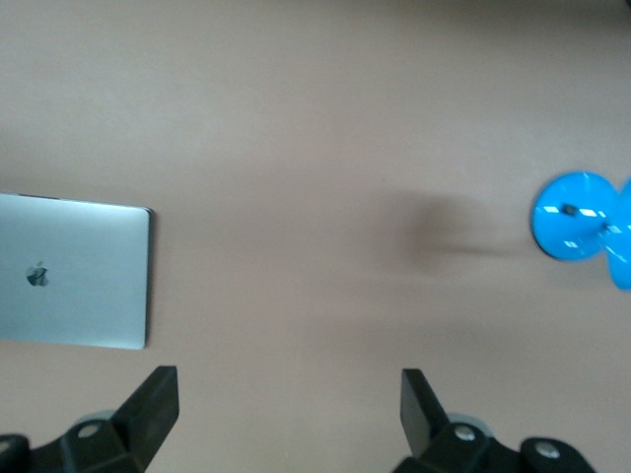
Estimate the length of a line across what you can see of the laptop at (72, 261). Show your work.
Real size ≈ 21.1 cm
Opposite edges: (67, 343), (77, 201)
Size in the image = √((77 - 67)² + (343 - 201)²) = 142 px
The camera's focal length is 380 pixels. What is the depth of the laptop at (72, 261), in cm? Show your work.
Distance from the camera = focal length × real size / size in the image = 380 × 21.1 / 142 = 56.5 cm
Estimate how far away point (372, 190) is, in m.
0.57
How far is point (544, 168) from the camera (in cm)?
58.0
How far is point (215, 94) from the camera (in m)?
0.53
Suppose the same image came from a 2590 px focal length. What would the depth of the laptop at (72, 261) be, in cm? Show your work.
Distance from the camera = focal length × real size / size in the image = 2590 × 21.1 / 142 = 384.9 cm
